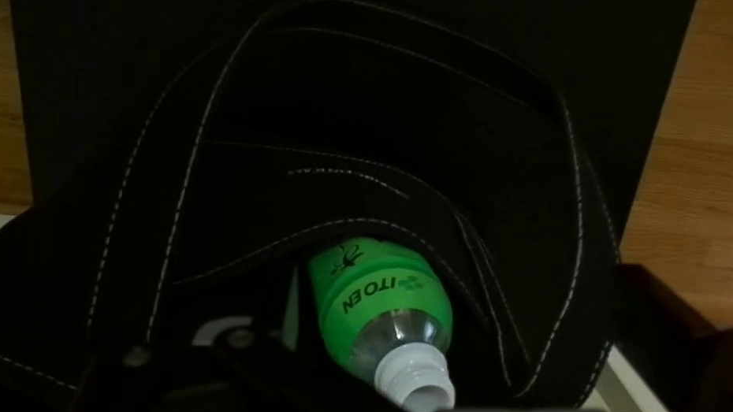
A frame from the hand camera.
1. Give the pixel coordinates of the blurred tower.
I can't spot any blurred tower.
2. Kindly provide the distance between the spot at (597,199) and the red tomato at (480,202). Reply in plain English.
I can't spot any red tomato.
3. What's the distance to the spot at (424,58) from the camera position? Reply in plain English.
The depth is 460 millimetres.
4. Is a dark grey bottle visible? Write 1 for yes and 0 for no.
0
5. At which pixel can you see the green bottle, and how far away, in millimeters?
(384,314), 250 millimetres
